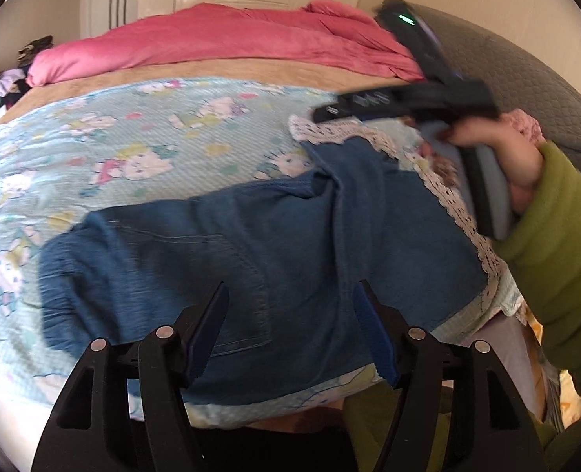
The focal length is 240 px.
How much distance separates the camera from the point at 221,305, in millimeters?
104
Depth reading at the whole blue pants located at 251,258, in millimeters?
196
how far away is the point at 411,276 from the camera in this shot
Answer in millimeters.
215
